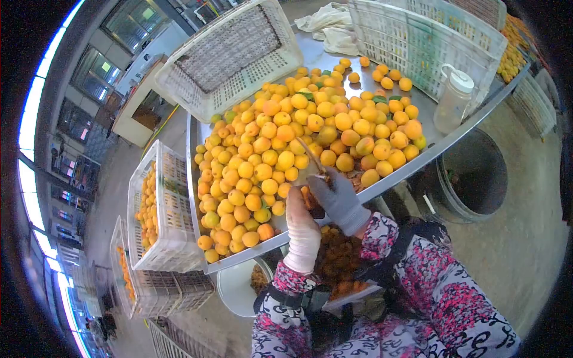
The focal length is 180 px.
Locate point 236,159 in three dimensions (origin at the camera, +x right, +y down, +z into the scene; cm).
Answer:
(-16.6, -5.6, 48.4)

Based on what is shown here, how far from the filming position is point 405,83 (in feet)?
1.43

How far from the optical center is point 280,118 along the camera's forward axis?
454 millimetres

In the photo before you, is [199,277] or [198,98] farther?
[199,277]

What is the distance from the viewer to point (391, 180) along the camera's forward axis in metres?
0.36

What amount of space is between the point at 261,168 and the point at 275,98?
0.745ft

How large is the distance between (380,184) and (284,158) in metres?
0.24

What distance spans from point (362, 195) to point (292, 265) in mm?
203

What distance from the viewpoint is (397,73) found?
0.47 meters

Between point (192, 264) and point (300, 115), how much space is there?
0.75m

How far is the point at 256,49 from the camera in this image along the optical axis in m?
0.71

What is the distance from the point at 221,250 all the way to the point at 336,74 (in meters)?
0.67

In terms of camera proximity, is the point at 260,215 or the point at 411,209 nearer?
the point at 260,215

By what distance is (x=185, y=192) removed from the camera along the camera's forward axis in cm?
66.3

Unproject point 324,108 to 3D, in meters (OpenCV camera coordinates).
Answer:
(0.071, -0.180, 0.433)

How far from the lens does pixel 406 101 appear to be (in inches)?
16.76

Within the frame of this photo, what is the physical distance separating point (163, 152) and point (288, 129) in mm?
604

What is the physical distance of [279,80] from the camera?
27.52 inches

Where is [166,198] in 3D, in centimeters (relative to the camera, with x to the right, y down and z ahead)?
(-47.8, 7.0, 54.6)

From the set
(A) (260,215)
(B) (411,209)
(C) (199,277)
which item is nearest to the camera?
(A) (260,215)

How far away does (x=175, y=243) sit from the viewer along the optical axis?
1.621 ft

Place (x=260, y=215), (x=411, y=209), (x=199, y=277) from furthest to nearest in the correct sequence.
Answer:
1. (x=199, y=277)
2. (x=411, y=209)
3. (x=260, y=215)

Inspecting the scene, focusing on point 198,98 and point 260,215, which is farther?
point 198,98
